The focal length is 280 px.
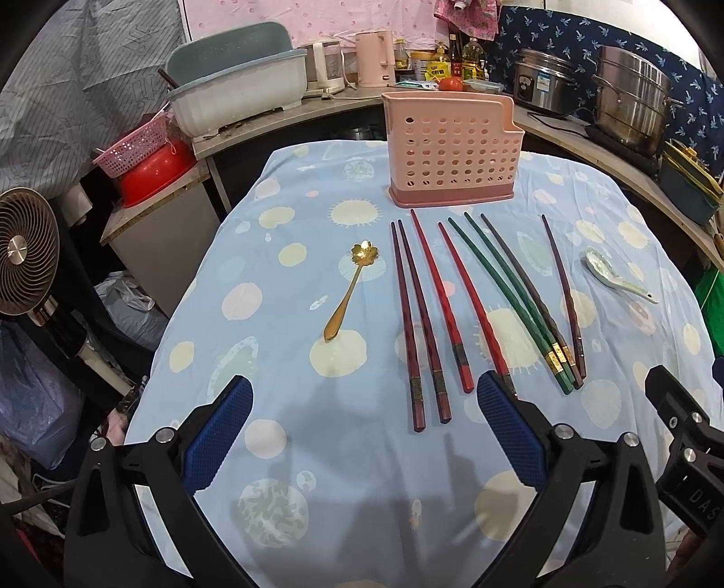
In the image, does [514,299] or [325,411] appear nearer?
[325,411]

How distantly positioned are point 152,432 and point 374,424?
0.20m

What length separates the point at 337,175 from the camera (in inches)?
16.70

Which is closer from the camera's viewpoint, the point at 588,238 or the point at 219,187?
the point at 588,238

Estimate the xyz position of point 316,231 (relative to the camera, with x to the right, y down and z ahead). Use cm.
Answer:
(-5.6, -7.6, 33.0)

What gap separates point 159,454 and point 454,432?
0.570ft

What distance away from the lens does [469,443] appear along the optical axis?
0.525ft

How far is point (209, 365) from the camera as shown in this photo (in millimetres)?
215

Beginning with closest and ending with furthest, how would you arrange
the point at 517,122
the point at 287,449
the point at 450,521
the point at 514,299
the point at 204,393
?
1. the point at 450,521
2. the point at 287,449
3. the point at 204,393
4. the point at 514,299
5. the point at 517,122

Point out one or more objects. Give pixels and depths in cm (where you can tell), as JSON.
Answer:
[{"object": "dish rack", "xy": [235, 95], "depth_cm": 53.5}, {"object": "white ceramic spoon", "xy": [611, 277]}, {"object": "fan", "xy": [23, 258]}, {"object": "pink perforated utensil holder", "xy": [454, 149], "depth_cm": 29.1}, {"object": "kettle", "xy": [373, 59], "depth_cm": 76.3}, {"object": "gold flower spoon", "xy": [351, 287], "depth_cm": 26.6}]

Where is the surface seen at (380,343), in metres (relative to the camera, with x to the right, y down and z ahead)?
(0.015, 0.040, 0.223)

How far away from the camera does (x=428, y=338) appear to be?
0.22 metres

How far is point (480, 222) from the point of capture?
1.045 ft

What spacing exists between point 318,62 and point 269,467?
101.5 cm

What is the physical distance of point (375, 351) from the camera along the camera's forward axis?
21.9cm

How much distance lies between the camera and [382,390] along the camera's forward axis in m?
0.20

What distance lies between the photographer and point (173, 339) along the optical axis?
9.37 inches

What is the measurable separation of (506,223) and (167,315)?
966 mm
